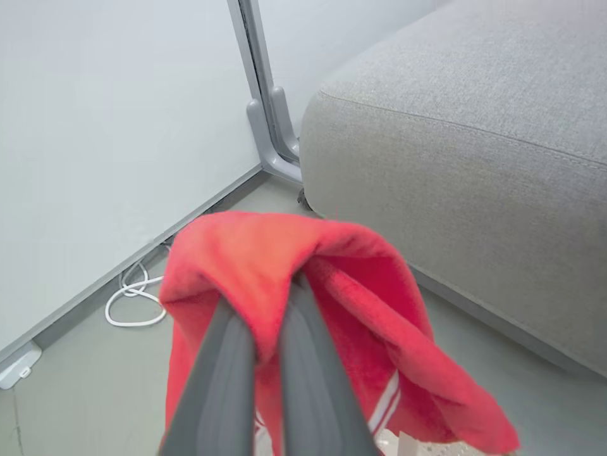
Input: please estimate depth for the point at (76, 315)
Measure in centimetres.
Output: 65.0 centimetres
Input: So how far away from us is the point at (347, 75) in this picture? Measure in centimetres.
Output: 45.3 centimetres
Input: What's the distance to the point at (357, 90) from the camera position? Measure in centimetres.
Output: 42.2 centimetres
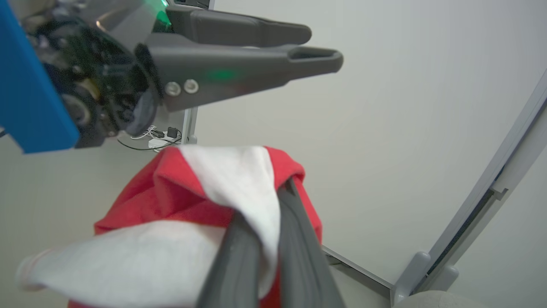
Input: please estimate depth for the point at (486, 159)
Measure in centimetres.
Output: 49.3 centimetres
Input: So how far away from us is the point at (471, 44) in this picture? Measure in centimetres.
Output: 46.1 centimetres
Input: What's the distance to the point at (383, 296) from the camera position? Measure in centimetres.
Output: 71.3 centimetres
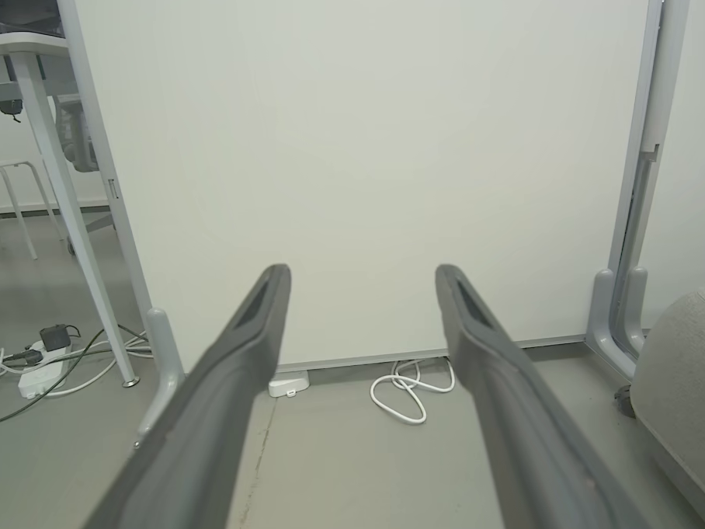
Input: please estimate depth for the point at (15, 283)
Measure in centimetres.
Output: 171.3 centimetres
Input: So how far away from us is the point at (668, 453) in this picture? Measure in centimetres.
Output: 52.4 centimetres
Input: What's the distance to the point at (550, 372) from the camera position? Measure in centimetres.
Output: 86.1 centimetres
